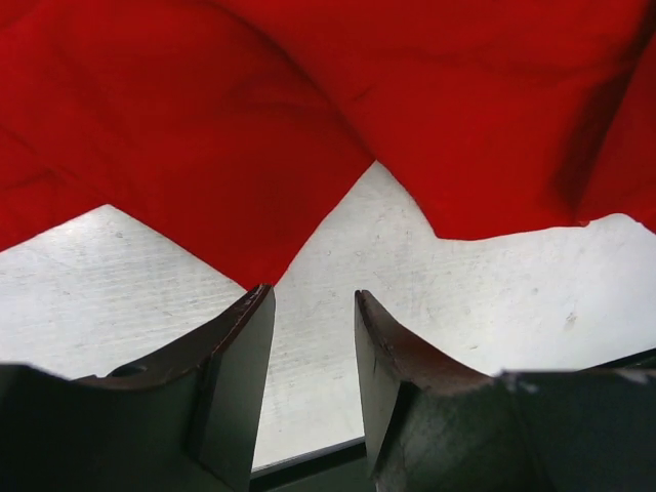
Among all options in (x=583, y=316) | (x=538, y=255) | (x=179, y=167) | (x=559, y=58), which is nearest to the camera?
(x=179, y=167)

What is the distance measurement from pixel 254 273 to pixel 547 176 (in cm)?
17.5

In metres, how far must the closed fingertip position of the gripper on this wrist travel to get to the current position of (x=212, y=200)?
0.067

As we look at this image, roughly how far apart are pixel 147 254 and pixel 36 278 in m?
0.046

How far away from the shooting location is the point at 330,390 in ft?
0.836

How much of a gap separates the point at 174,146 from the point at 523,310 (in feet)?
0.812

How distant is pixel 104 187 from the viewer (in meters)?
0.162

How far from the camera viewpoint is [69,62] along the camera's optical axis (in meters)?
0.137

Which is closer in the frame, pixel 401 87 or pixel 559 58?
pixel 401 87

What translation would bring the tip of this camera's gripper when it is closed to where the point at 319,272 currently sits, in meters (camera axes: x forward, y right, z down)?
(0.066, 0.001, -0.006)

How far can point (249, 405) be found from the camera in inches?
4.30

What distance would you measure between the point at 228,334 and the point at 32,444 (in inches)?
2.42

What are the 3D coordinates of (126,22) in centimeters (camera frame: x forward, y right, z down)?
(13.6, -6.8, -7.8)

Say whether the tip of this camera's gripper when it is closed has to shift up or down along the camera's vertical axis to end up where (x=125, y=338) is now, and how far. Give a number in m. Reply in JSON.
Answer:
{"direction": "down", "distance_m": 0.026}

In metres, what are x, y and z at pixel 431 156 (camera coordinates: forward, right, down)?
(0.194, 0.051, -0.046)

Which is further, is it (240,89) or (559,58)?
(559,58)

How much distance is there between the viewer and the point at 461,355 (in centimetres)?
28.0

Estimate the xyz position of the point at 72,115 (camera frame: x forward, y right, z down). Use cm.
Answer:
(14.5, -9.2, -4.9)

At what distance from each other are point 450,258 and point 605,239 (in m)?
0.127

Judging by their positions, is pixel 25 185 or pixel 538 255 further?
pixel 538 255

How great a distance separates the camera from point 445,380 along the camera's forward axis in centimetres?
6.8

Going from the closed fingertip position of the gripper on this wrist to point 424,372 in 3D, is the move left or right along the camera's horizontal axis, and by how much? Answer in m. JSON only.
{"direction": "right", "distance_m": 0.023}

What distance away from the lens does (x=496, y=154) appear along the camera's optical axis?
8.30 inches

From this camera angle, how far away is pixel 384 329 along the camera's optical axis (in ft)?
0.328

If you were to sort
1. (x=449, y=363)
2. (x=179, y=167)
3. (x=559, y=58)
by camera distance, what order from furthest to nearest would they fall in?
(x=559, y=58), (x=179, y=167), (x=449, y=363)

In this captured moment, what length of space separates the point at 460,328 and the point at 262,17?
0.713 ft

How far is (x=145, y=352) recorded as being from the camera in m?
0.203
